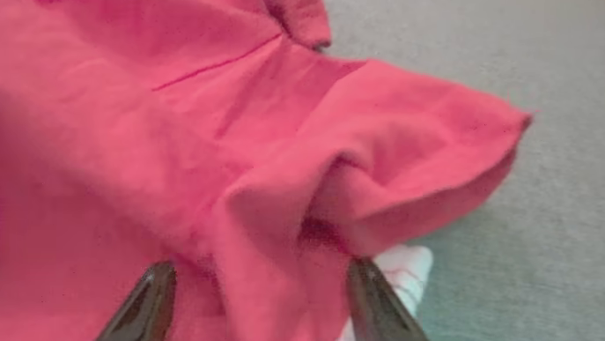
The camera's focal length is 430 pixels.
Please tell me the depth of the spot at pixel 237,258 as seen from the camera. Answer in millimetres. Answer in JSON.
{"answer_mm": 85}
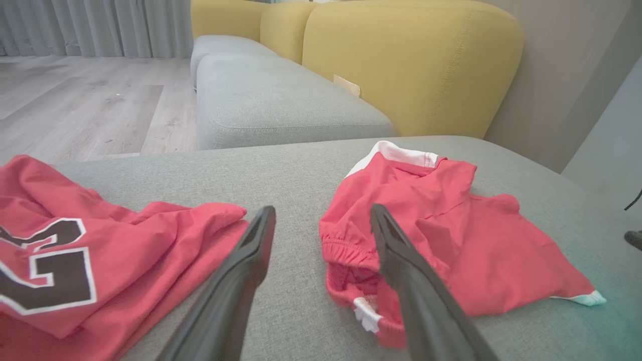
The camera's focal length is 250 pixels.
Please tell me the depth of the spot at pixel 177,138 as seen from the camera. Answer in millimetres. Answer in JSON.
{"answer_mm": 1206}
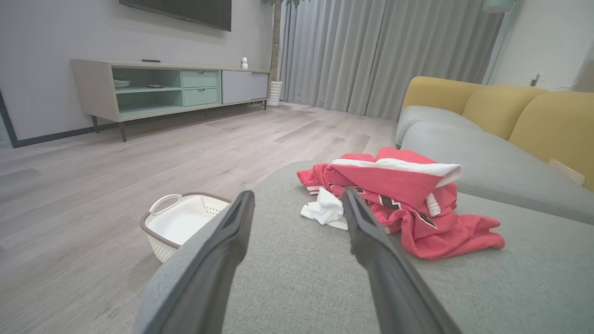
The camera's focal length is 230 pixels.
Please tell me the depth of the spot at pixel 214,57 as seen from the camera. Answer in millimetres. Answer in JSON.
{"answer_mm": 2509}
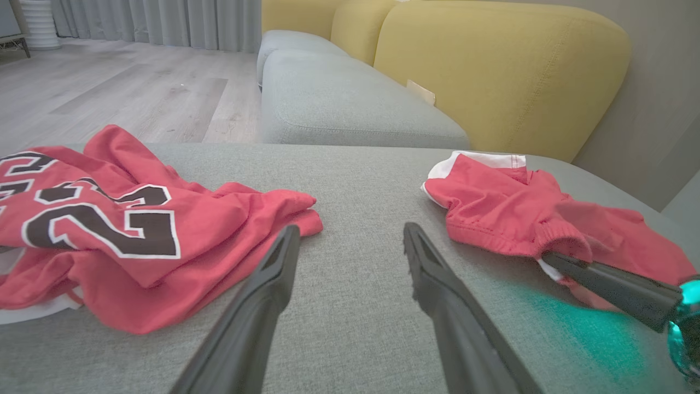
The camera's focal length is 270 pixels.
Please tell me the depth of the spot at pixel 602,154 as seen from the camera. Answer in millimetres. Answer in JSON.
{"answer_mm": 740}
